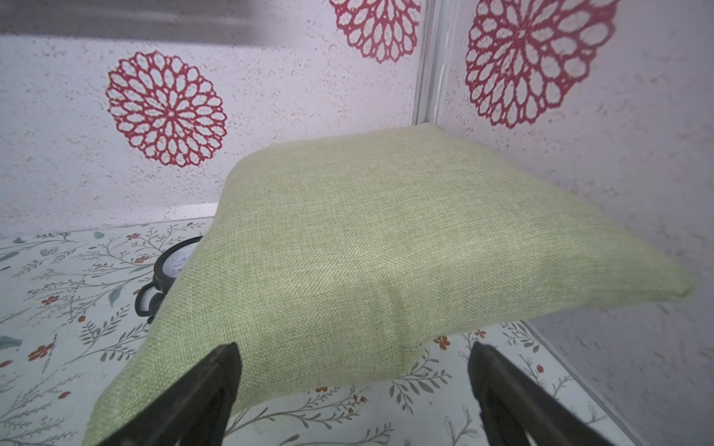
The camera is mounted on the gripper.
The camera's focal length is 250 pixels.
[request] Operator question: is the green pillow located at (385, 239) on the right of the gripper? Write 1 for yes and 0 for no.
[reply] 1
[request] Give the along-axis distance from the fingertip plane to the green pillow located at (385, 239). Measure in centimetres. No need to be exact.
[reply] 11 cm.
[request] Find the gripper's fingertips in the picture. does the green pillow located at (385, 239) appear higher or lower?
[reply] Higher.
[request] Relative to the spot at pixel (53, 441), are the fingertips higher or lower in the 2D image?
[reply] Higher.
